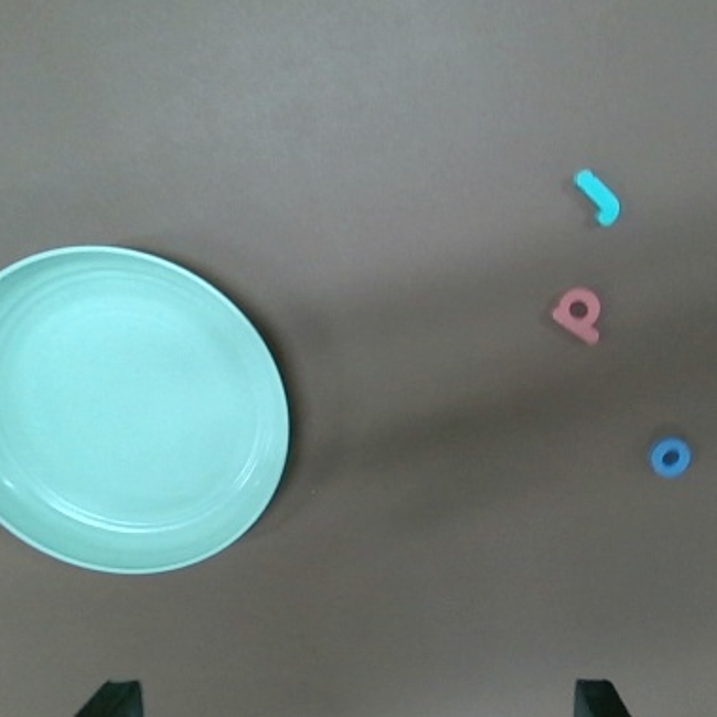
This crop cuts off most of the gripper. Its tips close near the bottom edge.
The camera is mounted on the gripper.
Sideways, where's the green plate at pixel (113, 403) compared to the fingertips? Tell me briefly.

163 mm left.

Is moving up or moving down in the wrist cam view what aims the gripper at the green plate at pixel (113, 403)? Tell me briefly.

Move the hand up.

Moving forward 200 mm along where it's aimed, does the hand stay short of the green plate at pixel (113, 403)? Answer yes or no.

Yes

